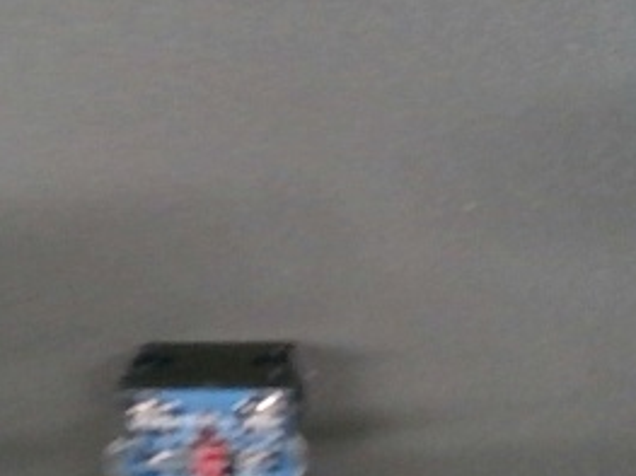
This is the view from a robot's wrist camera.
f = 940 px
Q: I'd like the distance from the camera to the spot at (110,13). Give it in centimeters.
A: Roughly 18.3 cm
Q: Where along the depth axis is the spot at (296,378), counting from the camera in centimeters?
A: Roughly 19.0 cm
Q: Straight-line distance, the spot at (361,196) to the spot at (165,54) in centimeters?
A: Roughly 4.9 cm
